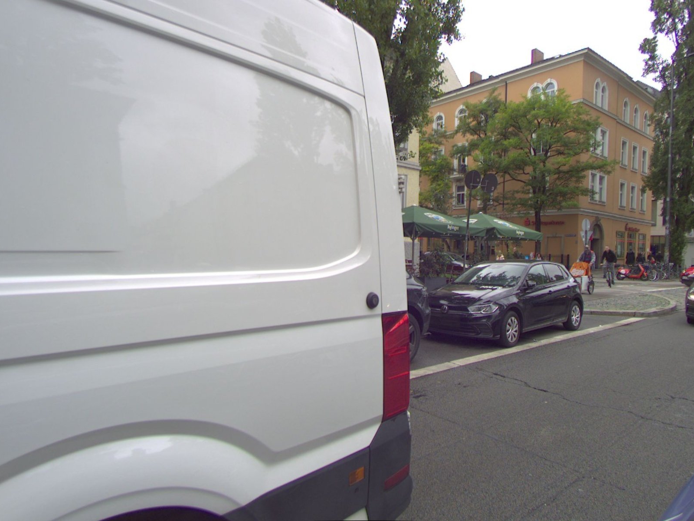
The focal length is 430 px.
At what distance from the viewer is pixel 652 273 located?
24937 mm

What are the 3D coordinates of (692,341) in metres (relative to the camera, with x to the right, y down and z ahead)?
(6.16, 1.38, 7.39)

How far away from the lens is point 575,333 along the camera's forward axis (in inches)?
322

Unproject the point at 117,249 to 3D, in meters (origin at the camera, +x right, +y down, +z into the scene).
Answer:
(-0.63, -0.03, 1.22)

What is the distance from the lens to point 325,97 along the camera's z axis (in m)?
1.34

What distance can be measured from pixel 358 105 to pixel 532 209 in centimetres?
3829

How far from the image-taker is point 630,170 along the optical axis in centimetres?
3911

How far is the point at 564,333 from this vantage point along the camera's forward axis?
26.8 ft

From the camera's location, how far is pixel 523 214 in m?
37.1

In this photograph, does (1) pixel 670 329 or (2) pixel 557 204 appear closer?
(1) pixel 670 329

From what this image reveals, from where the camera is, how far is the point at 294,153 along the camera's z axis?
4.40 feet

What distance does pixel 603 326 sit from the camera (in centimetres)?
897

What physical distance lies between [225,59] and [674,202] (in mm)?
36436

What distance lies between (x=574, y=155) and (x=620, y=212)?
8.08 meters

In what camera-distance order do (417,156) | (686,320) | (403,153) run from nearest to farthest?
(403,153) < (417,156) < (686,320)

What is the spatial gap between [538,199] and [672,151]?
892cm

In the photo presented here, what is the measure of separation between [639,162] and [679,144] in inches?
560

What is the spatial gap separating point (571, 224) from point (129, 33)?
123ft

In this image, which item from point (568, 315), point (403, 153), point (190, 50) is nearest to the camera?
point (190, 50)

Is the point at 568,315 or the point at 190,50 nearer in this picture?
the point at 190,50

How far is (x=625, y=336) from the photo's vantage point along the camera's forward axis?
794cm

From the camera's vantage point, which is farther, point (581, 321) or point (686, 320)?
point (686, 320)

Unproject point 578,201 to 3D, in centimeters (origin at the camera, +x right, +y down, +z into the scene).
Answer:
(1840, -447, 3324)
